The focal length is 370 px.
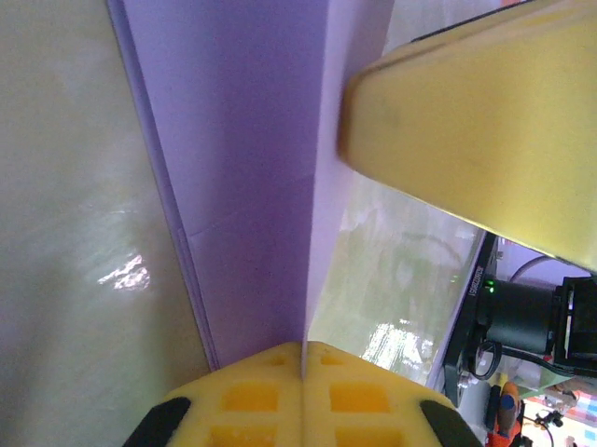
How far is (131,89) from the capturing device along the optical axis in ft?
0.190

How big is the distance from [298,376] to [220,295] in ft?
0.076

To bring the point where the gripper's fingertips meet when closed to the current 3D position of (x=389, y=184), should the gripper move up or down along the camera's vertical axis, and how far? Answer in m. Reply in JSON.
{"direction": "up", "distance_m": 0.036}

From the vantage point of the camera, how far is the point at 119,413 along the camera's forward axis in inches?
2.47

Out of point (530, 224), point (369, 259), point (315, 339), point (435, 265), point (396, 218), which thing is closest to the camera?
point (530, 224)

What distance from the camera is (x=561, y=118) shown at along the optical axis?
0.046 meters

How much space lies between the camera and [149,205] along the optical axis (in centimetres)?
6.3

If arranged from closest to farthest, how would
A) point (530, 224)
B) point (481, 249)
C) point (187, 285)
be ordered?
1. point (530, 224)
2. point (187, 285)
3. point (481, 249)

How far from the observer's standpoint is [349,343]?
0.138m

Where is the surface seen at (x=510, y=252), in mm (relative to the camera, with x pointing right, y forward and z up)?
(253, 434, -35)

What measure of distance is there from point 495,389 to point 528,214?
74.5cm

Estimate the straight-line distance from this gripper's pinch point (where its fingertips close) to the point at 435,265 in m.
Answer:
0.164

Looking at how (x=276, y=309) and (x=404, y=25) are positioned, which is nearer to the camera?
(x=276, y=309)

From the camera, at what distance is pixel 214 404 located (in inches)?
2.45

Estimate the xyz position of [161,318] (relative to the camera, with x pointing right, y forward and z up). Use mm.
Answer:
(-25, 68, -18)

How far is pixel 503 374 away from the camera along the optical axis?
68.1 cm

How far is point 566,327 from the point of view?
31.2cm

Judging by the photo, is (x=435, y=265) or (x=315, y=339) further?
(x=435, y=265)

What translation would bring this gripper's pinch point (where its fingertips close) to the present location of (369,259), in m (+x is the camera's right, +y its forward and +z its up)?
(0.027, 0.050, 0.015)

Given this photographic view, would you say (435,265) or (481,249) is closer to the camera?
(435,265)

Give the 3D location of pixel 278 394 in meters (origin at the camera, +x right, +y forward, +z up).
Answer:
(-0.004, 0.066, -0.031)

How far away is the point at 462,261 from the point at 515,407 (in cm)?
48.0

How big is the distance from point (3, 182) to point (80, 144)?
1.1 cm

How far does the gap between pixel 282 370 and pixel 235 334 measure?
0.050 feet

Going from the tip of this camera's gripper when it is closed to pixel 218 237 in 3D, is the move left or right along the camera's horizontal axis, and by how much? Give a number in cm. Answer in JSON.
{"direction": "left", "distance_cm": 1.7}

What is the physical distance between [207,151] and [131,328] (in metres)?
0.034

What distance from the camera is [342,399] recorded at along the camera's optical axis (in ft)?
0.227
